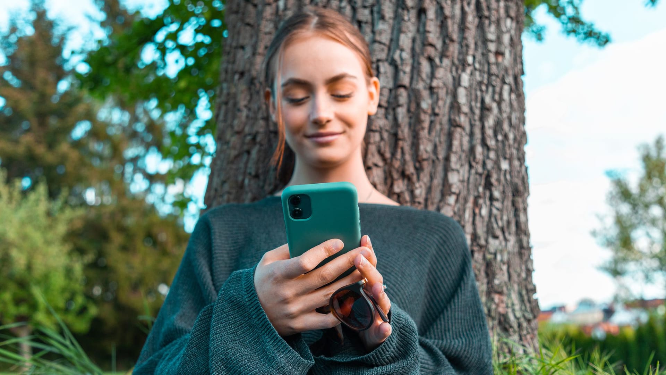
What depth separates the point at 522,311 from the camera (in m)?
2.50

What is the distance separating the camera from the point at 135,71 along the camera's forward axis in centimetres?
634

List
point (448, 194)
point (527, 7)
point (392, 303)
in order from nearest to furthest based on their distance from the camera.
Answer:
point (392, 303) → point (448, 194) → point (527, 7)

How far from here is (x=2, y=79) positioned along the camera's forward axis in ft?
76.8

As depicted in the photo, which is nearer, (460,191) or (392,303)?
(392,303)

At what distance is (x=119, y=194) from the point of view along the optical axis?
74.8 feet

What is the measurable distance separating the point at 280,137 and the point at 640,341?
1071 cm

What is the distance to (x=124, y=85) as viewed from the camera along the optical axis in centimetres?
605

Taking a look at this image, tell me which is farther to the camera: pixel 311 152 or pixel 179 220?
pixel 179 220

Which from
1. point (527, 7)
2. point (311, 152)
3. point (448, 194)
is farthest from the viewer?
point (527, 7)

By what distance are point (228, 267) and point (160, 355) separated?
380mm

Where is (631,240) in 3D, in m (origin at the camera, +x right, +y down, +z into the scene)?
(13.23, 2.36, 22.75)

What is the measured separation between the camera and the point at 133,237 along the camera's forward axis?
72.8ft

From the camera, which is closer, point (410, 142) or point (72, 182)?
point (410, 142)

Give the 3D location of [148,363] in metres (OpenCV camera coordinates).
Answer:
(-0.66, 0.63, 1.83)

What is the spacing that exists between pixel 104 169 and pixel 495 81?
23.0 meters

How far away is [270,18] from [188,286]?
1.60 m

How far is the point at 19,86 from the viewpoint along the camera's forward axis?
23531mm

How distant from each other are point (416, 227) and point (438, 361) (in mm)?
530

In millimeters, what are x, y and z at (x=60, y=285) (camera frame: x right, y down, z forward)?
(-10528, 3786, 19859)

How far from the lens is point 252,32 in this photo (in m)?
2.90

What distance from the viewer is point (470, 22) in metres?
2.64

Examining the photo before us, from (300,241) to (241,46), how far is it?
1.91 meters
